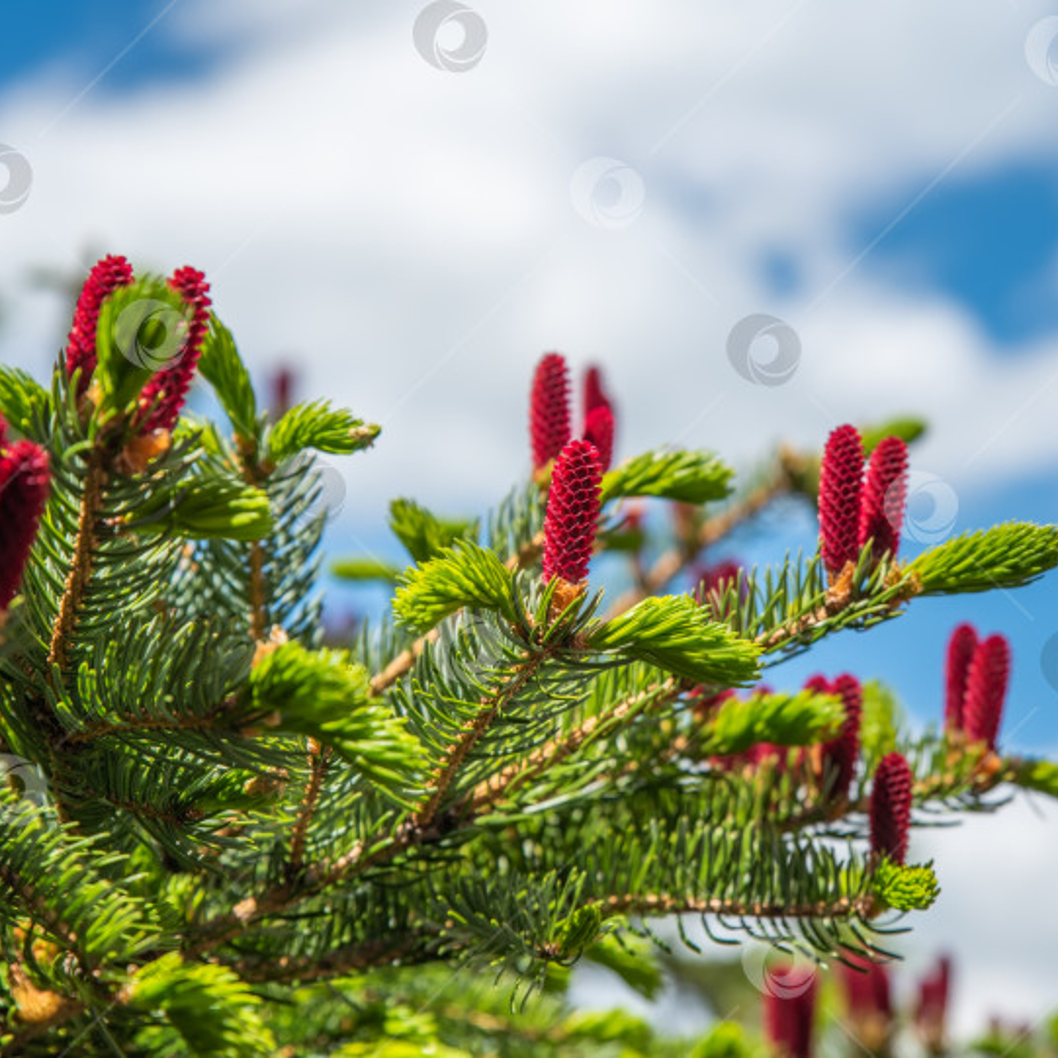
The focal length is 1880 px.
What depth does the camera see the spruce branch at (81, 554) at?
About 19.9 in
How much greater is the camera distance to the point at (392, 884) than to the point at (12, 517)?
About 6.8 in
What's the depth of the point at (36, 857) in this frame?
About 20.0 in
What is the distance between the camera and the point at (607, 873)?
About 24.8 in
